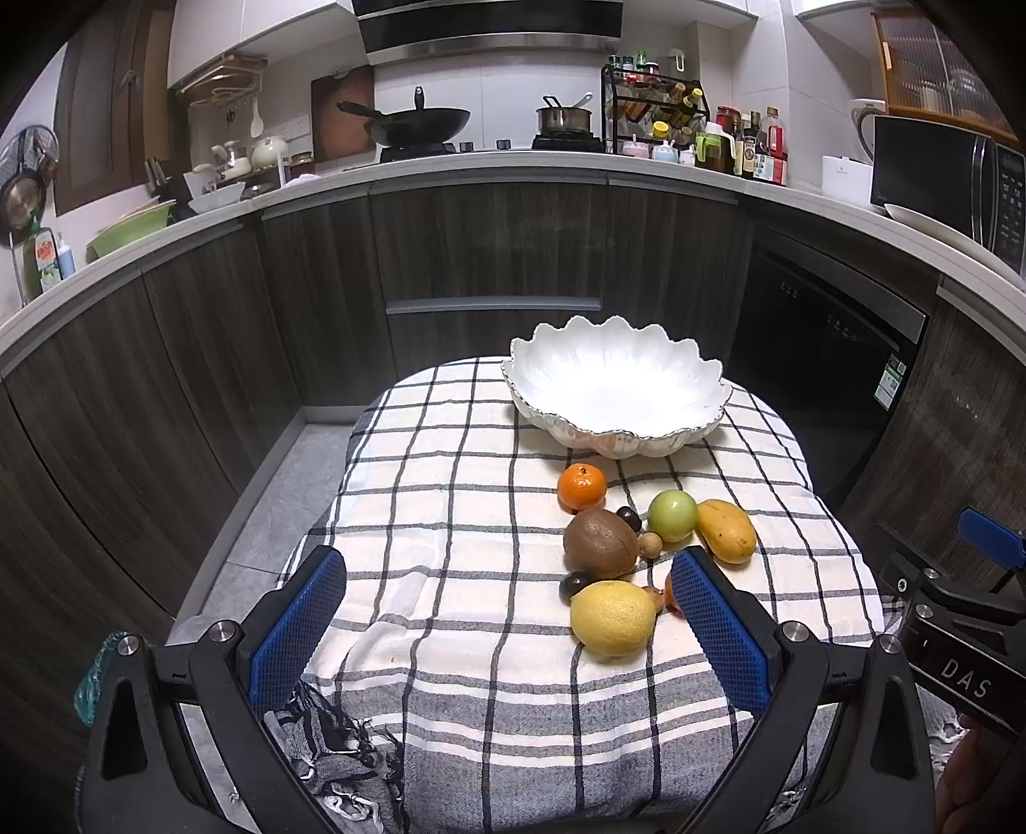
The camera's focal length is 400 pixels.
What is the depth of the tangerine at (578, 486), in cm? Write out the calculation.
Physical size ~ 4.7 cm
Edge pixels: (557, 486), (606, 486)
Apparent size = 606 - 557 = 49 px
Distance from the camera = focal length * physical size / apparent size = 400 * 4.7 / 49 = 38.4 cm
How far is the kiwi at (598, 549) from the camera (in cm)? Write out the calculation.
Physical size ~ 5.4 cm
Edge pixels: (590, 575), (612, 512)
Apparent size = sqrt((612 - 590)**2 + (575 - 512)**2) = 67 px
Distance from the camera = focal length * physical size / apparent size = 400 * 5.4 / 67 = 32.2 cm
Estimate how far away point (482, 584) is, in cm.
31.7
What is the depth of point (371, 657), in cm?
25.7
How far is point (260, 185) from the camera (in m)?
1.052
